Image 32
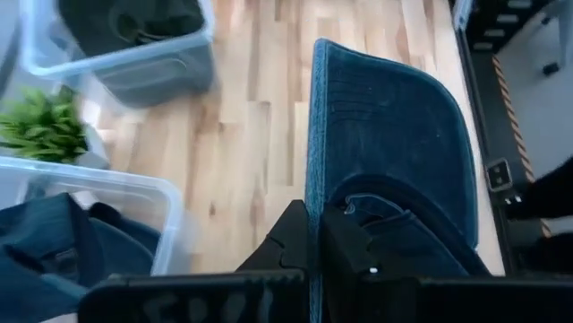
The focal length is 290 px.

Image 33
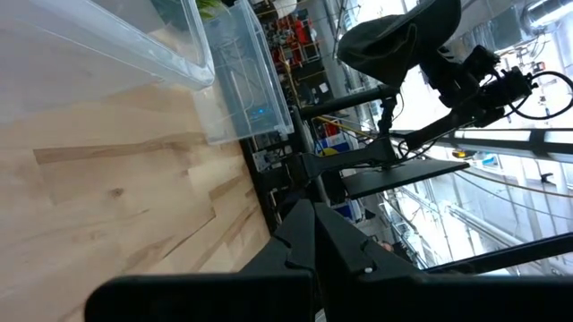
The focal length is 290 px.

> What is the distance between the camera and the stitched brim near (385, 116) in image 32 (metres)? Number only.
0.171
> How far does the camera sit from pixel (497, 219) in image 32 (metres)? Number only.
0.458
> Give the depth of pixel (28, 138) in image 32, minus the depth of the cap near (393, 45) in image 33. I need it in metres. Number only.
-0.189
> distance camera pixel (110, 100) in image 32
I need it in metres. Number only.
0.538
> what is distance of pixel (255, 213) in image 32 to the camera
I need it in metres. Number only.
0.470
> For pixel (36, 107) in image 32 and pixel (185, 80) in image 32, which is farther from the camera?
pixel (185, 80) in image 32
